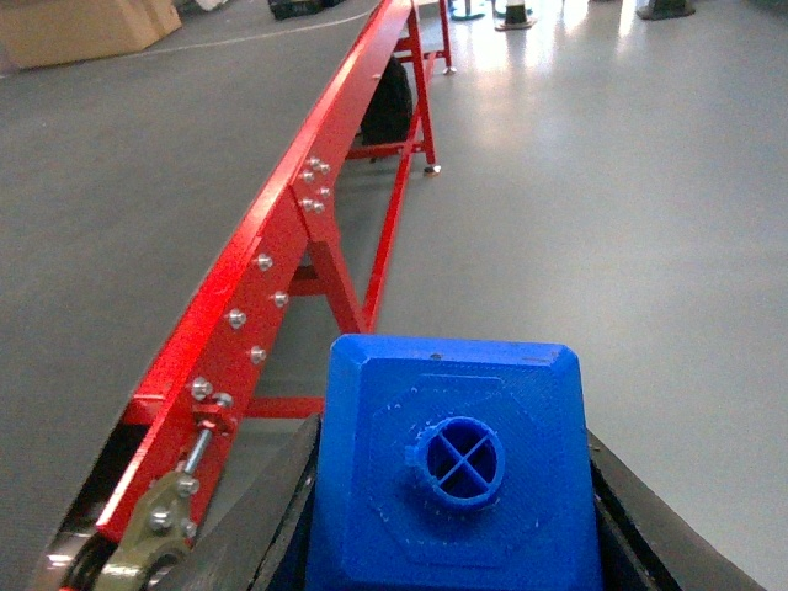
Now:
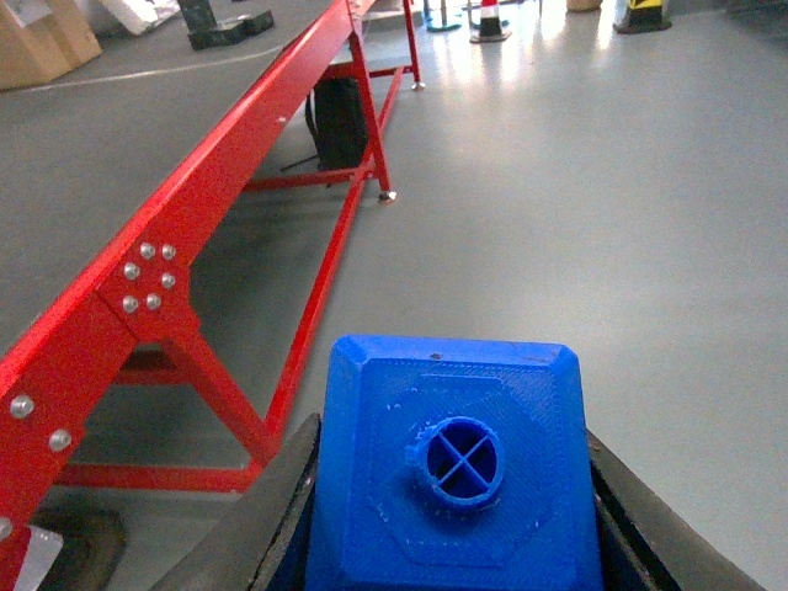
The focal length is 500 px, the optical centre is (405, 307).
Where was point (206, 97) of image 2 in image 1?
[319, 51]
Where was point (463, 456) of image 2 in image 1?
on the gripper
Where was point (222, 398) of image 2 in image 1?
[352, 307]
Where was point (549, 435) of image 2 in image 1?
on the gripper
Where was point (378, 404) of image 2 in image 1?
moved
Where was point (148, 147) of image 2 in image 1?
[285, 87]
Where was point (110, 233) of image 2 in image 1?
[291, 143]
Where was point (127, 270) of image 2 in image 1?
[306, 175]
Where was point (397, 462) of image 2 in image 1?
moved
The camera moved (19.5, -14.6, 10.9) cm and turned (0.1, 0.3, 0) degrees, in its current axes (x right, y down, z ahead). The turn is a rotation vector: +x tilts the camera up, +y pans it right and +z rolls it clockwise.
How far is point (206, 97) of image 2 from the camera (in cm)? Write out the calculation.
Same point in image 1: (319, 51)
Lens distortion: small
With the camera's turn undone = (319, 51) rotated by (-0.1, -0.3, 0) degrees = (316, 52)
Disparity in x = 316 - 206 = 110 px
Pixels from centre = 316 - 405 = -89 px
Depth = (focal length * move right - pixels from centre * move ahead) / disparity = (500 * 19.5 - (-89) * 10.9) / 110 = (9750 - (-970.1)) / 110 = 10720.1 / 110 = 97.5 cm
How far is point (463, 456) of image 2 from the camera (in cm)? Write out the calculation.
Same point in image 1: it moves with the camera, so can't triangulate
Depth by eye ~ 7.1 cm
